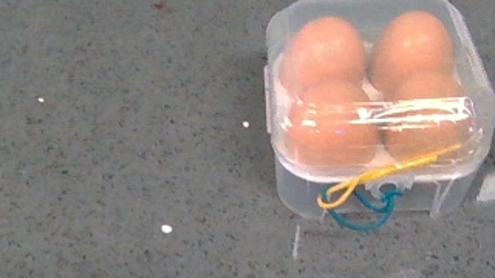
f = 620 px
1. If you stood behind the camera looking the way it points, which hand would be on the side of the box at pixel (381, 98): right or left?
right
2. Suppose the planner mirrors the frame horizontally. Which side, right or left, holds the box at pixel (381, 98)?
left
